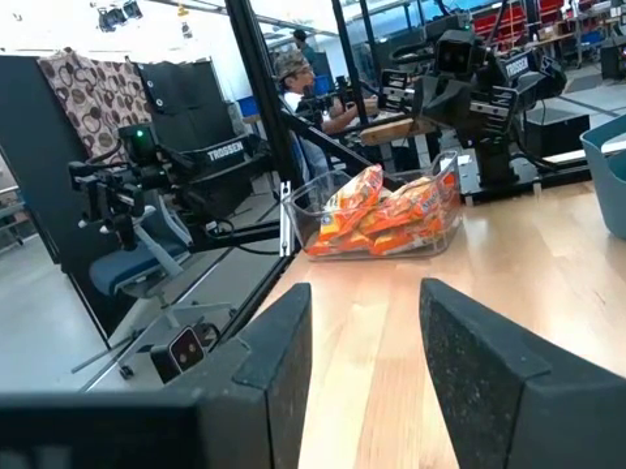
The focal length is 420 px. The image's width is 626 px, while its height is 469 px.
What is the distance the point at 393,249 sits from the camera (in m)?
0.595

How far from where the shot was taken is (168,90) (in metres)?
3.750

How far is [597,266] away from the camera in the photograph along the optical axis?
421 mm

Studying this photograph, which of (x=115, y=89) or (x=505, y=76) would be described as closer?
(x=505, y=76)

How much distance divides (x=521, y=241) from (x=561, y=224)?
0.062 meters

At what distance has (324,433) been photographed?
0.318 meters

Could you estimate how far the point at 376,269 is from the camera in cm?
55.4

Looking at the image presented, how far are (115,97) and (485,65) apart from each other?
3105mm

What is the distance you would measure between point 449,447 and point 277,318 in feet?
0.819

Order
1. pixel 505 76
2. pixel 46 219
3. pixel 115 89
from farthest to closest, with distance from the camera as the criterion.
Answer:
1. pixel 115 89
2. pixel 46 219
3. pixel 505 76

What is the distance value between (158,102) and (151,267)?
6.640 ft

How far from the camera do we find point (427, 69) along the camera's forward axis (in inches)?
22.31

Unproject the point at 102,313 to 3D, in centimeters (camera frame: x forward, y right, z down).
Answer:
(242.2, -119.8, 44.9)

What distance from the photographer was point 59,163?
99.24 inches

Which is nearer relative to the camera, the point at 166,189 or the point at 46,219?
the point at 166,189

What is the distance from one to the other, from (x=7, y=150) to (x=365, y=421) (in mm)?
2629

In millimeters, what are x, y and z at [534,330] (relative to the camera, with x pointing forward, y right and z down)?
(359, 191, 83)

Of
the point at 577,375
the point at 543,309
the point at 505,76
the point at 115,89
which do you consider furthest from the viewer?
the point at 115,89

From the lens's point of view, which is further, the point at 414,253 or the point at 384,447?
the point at 414,253

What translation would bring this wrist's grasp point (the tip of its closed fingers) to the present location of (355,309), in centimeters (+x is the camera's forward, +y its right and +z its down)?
(36.8, 3.5, 6.6)

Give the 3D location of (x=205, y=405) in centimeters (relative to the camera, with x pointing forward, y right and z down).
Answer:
(3.9, -1.0, 1.6)

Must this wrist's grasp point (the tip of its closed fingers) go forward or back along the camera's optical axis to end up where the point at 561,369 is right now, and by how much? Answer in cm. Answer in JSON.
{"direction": "back", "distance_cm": 4.7}

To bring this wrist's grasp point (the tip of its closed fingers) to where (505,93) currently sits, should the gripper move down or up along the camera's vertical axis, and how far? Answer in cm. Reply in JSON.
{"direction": "up", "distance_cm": 20.1}

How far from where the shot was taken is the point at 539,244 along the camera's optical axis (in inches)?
19.57

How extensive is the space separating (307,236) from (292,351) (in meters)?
0.624

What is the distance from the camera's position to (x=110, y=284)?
2.147 m

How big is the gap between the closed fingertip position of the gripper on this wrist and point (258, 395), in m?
0.055
